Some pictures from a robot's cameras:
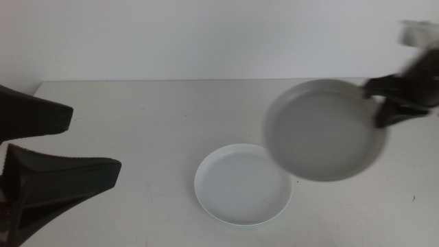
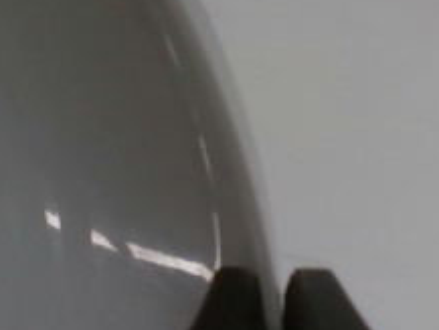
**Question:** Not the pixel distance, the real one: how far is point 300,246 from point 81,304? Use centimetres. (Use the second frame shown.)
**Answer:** 13.7 cm

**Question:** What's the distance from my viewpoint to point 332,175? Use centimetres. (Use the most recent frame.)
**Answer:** 28.5 cm

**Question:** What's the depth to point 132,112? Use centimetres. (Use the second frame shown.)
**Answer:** 15.6 cm

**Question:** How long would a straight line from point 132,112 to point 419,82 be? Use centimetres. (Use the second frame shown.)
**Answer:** 14.4 cm

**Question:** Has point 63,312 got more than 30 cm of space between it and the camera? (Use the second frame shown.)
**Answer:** no

